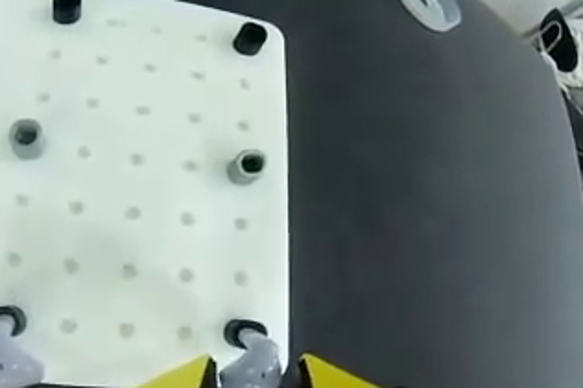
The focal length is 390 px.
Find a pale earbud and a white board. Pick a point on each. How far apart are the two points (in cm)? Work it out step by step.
Pale earbud: pixel (249, 372), depth ≈ 10.1 cm
White board: pixel (146, 235), depth ≈ 13.0 cm
Offset in the image plane ≈ 5.2 cm
Depth offset = 13.0 − 10.1 = 2.9 cm
Total distance = √(offset in the image plane² + depth offset²) = √(5.2² + 2.9²) = 6.0 cm
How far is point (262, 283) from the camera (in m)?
0.144
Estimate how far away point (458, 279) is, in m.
0.200
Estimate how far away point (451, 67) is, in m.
0.247
